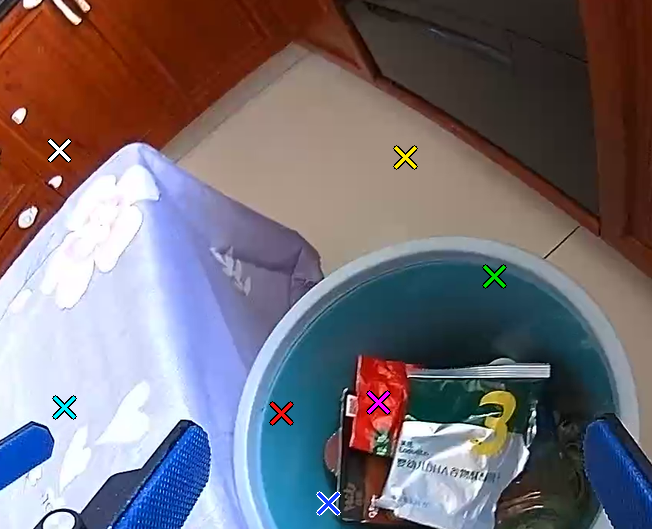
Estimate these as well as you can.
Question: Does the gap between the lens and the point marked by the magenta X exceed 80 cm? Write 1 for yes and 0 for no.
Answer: 0

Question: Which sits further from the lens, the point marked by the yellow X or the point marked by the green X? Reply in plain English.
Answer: Of the point marked by the green X and the point marked by the yellow X, the one with the larger depth is the point marked by the yellow X.

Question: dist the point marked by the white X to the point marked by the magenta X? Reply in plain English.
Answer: The distance of the point marked by the white X from the point marked by the magenta X is about 127.4 cm.

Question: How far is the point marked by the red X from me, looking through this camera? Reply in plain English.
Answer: The point marked by the red X is at a depth of 31.2 cm.

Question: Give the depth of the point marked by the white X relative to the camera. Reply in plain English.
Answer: From the lens, the point marked by the white X is about 120.9 cm away.

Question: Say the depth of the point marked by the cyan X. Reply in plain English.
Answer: The distance from the camera to the point marked by the cyan X comes out to 31.3 cm.

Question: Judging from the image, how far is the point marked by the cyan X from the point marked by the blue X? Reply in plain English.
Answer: From the point marked by the cyan X to the point marked by the blue X it is 21.4 cm.

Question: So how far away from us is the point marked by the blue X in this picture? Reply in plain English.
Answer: The point marked by the blue X is at a depth of 32.1 cm.

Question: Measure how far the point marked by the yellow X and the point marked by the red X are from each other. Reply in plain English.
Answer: The actual distance between the point marked by the yellow X and the point marked by the red X is close to 74.4 cm.

